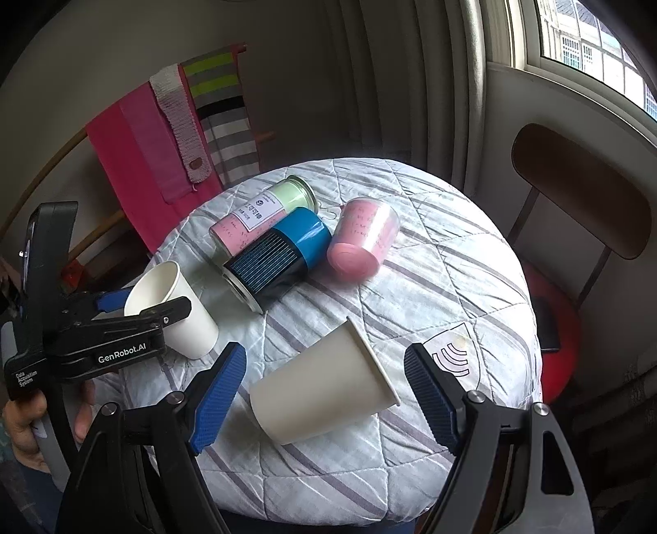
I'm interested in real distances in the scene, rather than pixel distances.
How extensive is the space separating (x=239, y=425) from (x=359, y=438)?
103 millimetres

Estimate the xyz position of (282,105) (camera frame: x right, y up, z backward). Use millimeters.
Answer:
(-223, 955, -1126)

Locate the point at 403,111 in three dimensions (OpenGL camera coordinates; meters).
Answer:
(0.314, 0.673, -0.802)

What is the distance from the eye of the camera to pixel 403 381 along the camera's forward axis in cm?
18.9

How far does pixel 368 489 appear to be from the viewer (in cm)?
13.9

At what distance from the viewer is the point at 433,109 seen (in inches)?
24.44

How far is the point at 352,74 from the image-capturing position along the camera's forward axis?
2.803 ft

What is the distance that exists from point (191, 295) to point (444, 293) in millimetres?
242

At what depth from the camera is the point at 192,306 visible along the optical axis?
20.3 cm

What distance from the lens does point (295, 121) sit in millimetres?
1212

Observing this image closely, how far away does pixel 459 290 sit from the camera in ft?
0.77

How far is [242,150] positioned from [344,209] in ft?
3.05

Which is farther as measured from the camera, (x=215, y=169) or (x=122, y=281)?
(x=122, y=281)

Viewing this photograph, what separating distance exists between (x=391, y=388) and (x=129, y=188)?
1.22 metres

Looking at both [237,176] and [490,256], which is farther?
[237,176]

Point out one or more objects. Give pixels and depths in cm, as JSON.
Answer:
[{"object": "quilted table", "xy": [452, 288], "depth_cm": 23.6}]

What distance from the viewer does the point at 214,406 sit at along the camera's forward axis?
0.259 ft

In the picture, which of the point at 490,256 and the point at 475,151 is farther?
the point at 475,151
